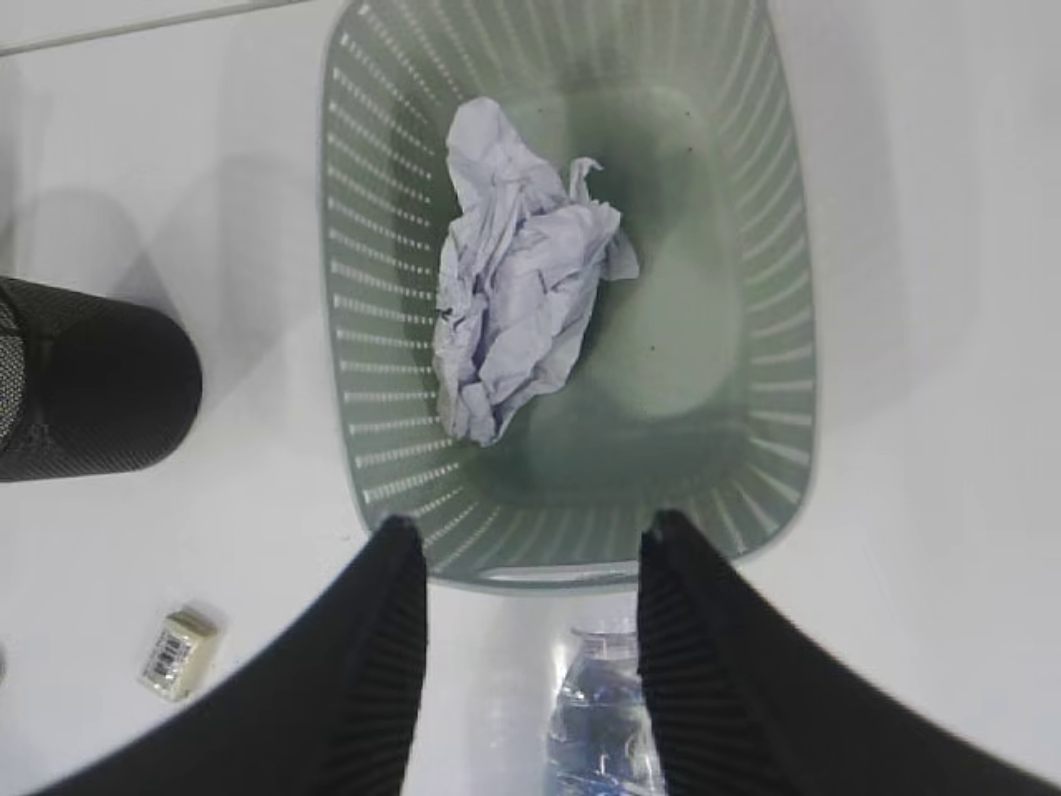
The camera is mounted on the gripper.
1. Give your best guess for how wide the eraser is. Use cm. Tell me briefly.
Around 2.5 centimeters across.
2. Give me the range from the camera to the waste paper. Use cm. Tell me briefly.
The depth is 31.1 centimeters.
